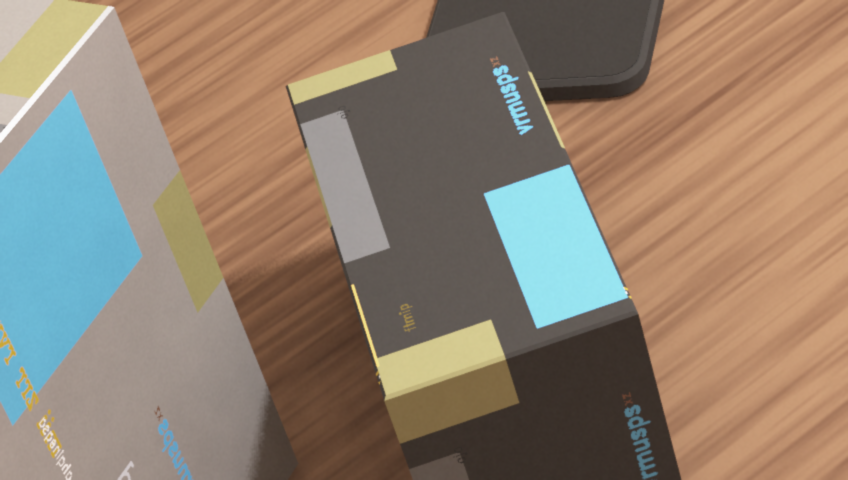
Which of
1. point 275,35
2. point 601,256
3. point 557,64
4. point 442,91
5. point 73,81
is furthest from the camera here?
point 275,35

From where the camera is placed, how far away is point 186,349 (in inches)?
25.03

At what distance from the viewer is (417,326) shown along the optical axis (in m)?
0.62

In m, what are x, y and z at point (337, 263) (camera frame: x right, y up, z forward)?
(-0.025, -0.007, 0.747)

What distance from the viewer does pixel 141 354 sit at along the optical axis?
0.62 m

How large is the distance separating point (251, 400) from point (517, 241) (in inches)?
3.39

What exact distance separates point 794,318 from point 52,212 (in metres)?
0.21

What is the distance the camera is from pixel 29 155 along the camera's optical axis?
1.871 feet

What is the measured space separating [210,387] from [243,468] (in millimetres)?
30

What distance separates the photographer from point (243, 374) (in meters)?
0.66

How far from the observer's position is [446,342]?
61.0 centimetres

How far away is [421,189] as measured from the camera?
0.65 m

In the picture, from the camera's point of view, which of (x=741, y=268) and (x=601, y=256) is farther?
(x=741, y=268)

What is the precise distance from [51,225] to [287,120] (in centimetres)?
22.6

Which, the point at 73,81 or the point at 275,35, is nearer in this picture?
the point at 73,81

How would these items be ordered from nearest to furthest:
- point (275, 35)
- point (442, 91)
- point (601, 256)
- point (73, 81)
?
point (73, 81), point (601, 256), point (442, 91), point (275, 35)

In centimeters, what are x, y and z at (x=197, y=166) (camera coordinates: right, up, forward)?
(-7.0, 2.3, 79.5)

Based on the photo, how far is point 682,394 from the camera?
67.6cm

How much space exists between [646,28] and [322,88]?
13.0 centimetres

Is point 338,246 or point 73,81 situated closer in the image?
point 73,81

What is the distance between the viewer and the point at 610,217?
28.86 inches

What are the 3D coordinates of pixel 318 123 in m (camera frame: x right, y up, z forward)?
(-0.028, 0.031, 0.682)

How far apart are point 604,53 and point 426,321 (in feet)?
0.60
